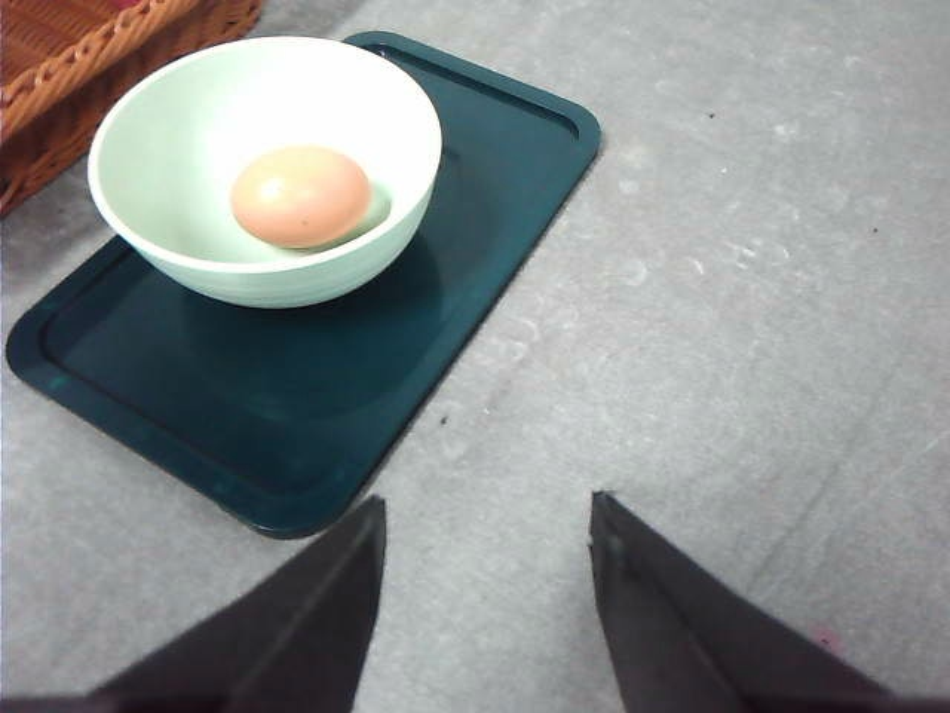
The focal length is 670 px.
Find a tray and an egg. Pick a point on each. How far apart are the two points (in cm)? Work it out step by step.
Tray: at (272, 409), depth ≈ 26.9 cm
Egg: at (299, 196), depth ≈ 27.4 cm
Difference in the image plane ≈ 8.7 cm
Depth difference = 27.4 − 26.9 = 0.5 cm
Distance = √(difference in the image plane² + depth difference²) = √(8.7² + 0.5²) = 8.7 cm
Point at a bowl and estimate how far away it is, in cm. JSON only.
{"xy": [172, 144], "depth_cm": 28.9}
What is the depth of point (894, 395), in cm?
28.8
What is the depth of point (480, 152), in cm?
35.2
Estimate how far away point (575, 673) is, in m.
0.23
